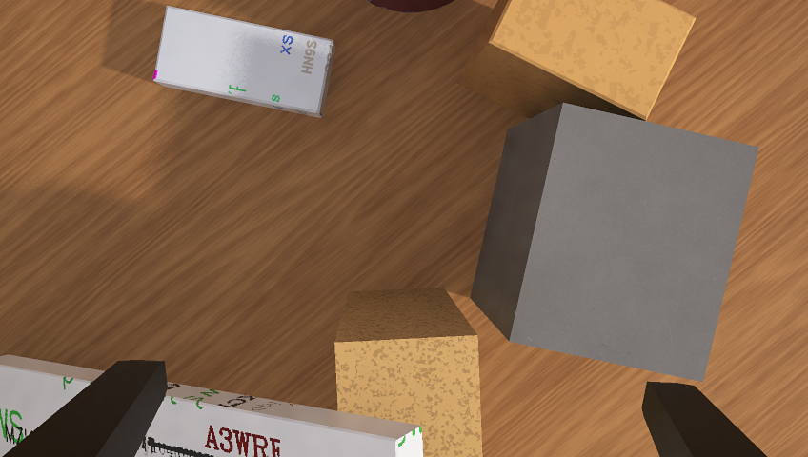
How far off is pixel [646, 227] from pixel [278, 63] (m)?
0.137 meters

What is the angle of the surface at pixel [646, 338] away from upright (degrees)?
90 degrees

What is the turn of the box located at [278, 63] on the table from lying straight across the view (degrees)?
11 degrees

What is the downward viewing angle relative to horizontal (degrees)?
86 degrees

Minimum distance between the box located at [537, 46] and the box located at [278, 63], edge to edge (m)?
0.048 meters

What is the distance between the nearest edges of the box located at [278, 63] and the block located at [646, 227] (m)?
0.070 meters

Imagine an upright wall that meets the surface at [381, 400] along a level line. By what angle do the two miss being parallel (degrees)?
90 degrees

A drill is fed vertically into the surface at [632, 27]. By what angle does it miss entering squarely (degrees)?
0 degrees

